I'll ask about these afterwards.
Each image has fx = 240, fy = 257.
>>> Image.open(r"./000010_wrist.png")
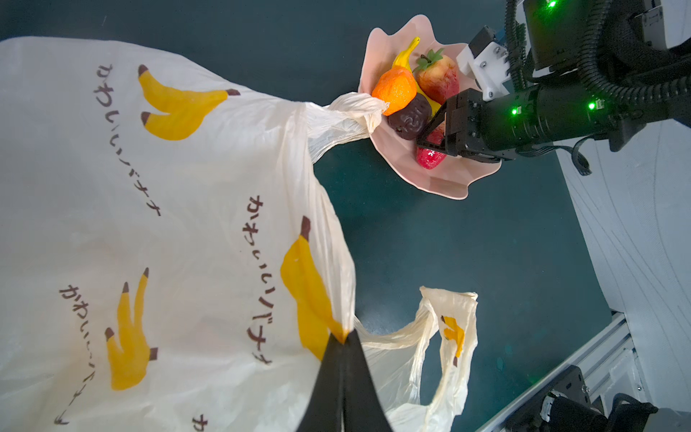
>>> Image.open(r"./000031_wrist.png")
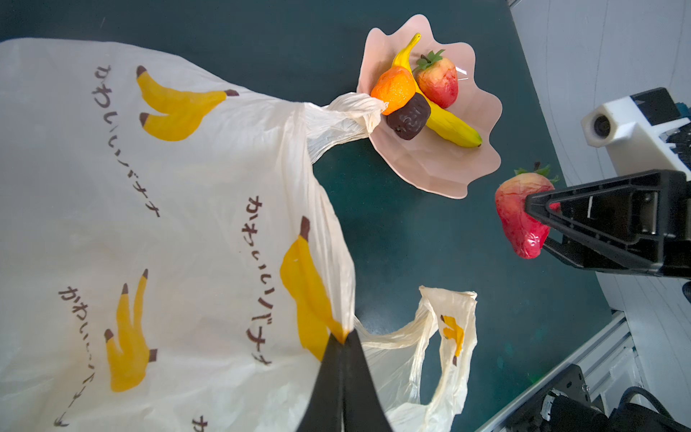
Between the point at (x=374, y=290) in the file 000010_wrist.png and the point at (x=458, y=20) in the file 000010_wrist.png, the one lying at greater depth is the point at (x=458, y=20) in the file 000010_wrist.png.
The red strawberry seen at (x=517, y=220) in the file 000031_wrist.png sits 209 mm from the camera.
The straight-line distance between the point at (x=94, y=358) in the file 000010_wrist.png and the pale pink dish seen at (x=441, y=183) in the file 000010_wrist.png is 385 mm.
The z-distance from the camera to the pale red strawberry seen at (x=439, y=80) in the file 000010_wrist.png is 352 mm.
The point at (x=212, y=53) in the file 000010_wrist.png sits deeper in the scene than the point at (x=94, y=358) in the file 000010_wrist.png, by 143 mm.
